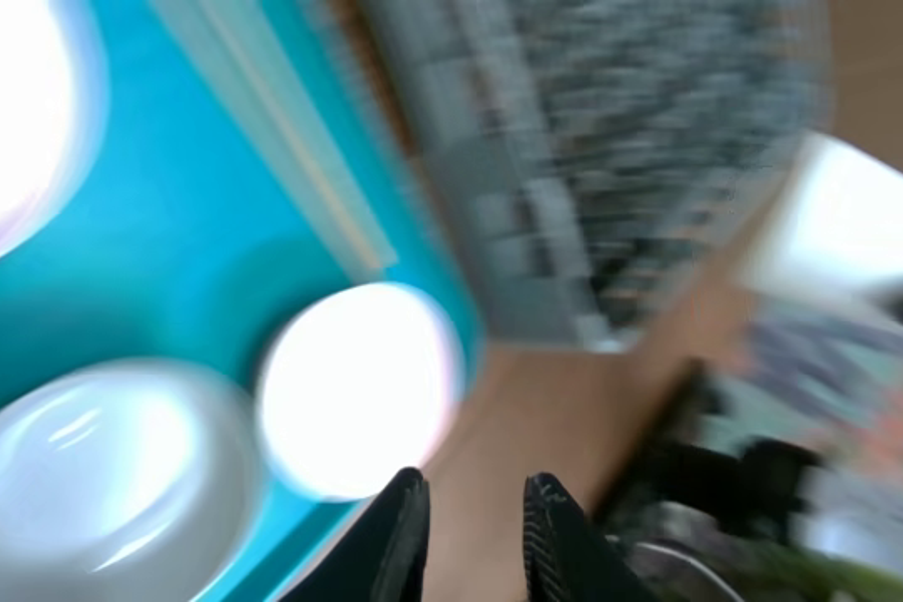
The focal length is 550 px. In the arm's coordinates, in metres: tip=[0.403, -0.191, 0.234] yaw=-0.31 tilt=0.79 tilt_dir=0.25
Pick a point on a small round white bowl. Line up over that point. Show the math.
Small round white bowl: pixel (102, 482)
Going straight down, the gripper lands at: (171, 340)
Gap right in the image ≈ -0.032 m
Gap up in the image ≈ -0.066 m
Image right, in the arm's axes = (cos(yaw), sin(yaw)) = (cos(-0.31), sin(-0.31)) = (0.952, -0.305)
Image up, in the arm's axes = (-sin(yaw), cos(yaw)) = (0.305, 0.952)
Move = gap right × image right + gap up × image up = -0.032 × (0.952, -0.305) + (-0.066) × (0.305, 0.952) = (-0.051, -0.053) m
Target = tip + move = (0.403, -0.191) + (-0.051, -0.053) = (0.352, -0.244) m
Length of the move = √((-0.051)² + (-0.053)²) = 0.074 m
Lined up before the move (within 0.02 m)? 0.074 ≥ 0.02, so no
